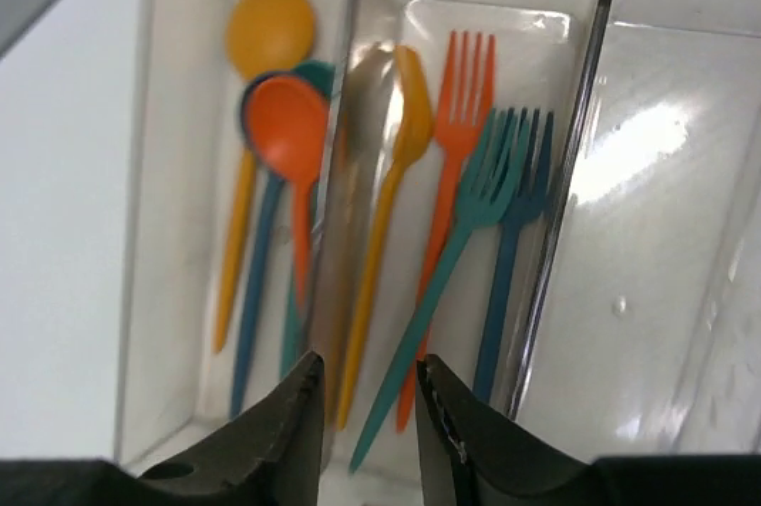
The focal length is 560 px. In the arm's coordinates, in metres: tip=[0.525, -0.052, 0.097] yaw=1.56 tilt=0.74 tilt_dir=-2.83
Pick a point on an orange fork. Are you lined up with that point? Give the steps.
Orange fork: pixel (465, 103)
Going straight down, the gripper lands at: (434, 297)
Offset right in the image: about 0.012 m
Offset up in the image: about 0.081 m
Image right, in the arm's axes = (cos(yaw), sin(yaw)) = (cos(1.56), sin(1.56)) = (0.011, 1.000)
Image up, in the arm's axes = (-sin(yaw), cos(yaw)) = (-1.000, 0.011)
Move = offset right * image right + offset up * image up = 0.012 * (0.011, 1.000) + 0.081 * (-1.000, 0.011) = (-0.081, 0.013) m
New position = tip + move = (0.525, -0.052) + (-0.081, 0.013) = (0.444, -0.039) m
Length of the move = sqrt((-0.081)^2 + 0.013^2) = 0.082 m
Lined up (within 0.02 m)? 0.082 >= 0.02, so no
